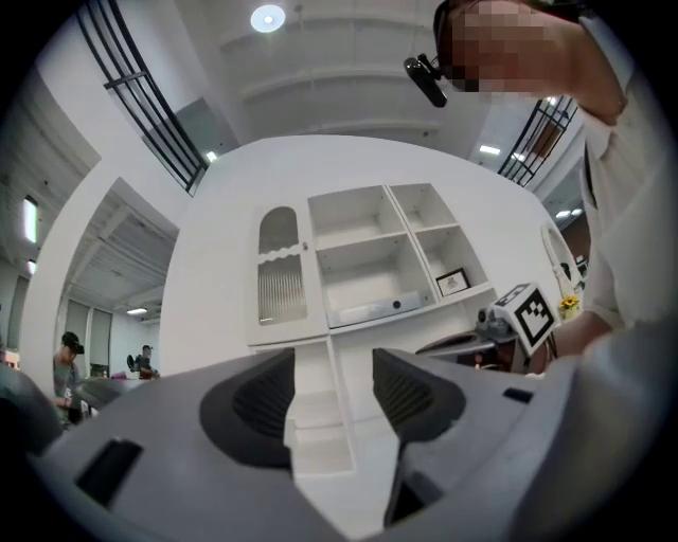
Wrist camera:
cabinet door (x, y)	(280, 271)
depth at the surface at (367, 304)	523mm
